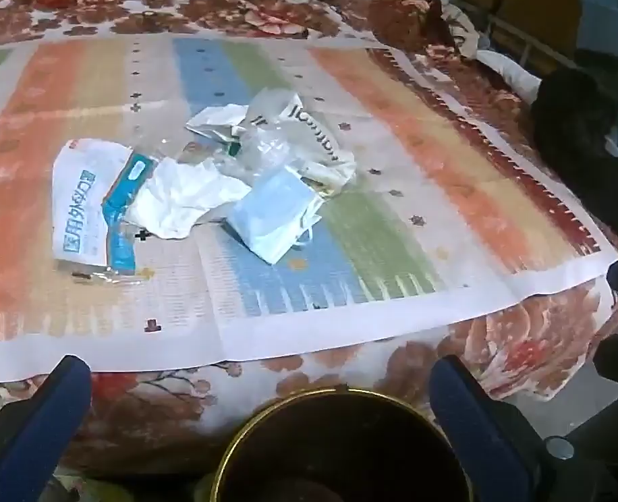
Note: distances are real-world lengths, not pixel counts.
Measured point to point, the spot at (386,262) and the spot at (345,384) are 14 centimeters apart.
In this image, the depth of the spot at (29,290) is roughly 31 centimeters.
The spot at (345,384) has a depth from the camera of 39 centimeters.
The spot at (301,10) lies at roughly 111 centimeters from the camera.
